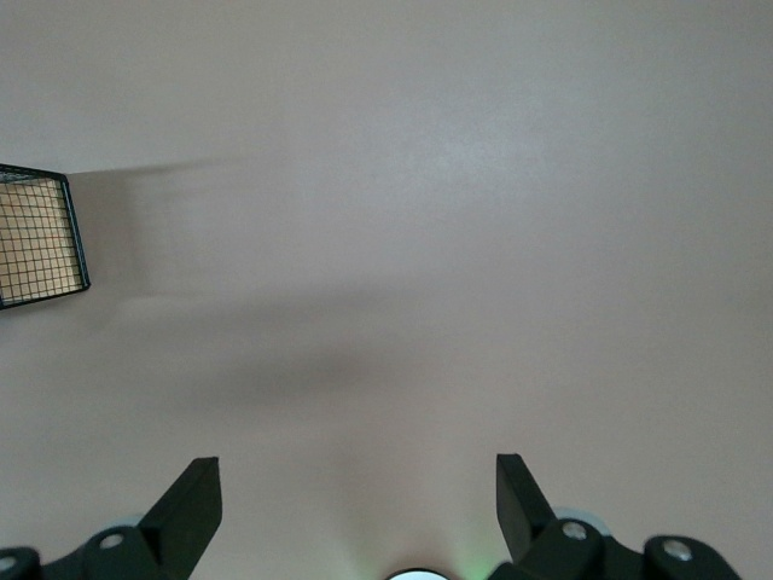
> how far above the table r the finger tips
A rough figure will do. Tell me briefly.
The drop is 48 cm.
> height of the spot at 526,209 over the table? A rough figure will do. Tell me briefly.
Its height is 0 cm.
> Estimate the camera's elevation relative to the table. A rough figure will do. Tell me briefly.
It's 63 cm up.
